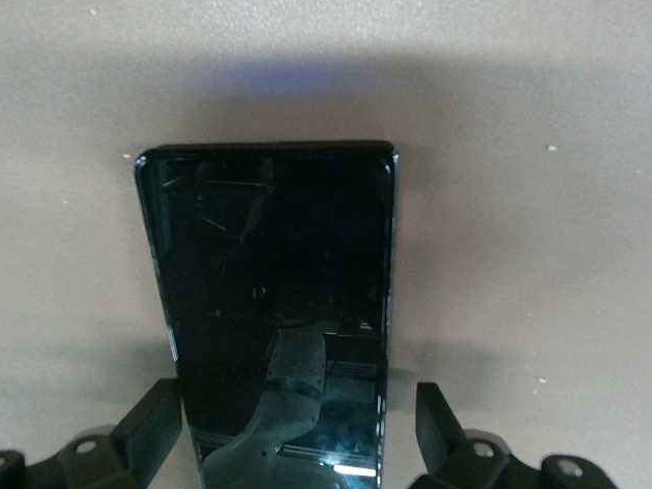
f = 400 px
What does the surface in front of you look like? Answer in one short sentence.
It is a plain, pale greyish-beige surface with a few small white specks.
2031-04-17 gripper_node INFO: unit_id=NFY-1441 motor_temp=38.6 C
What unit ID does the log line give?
NFY-1441
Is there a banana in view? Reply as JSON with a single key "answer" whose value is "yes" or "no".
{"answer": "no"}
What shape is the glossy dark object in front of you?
Rectangular with rounded corners
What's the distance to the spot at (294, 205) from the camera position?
approx. 109 millimeters
